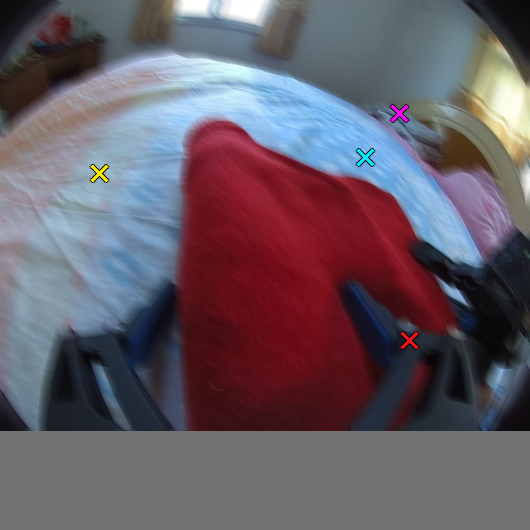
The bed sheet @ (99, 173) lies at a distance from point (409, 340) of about 237 millimetres.
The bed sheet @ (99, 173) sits 136 millimetres from the camera.
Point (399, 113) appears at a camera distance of 1015 millimetres.
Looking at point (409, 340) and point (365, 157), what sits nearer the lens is point (409, 340).
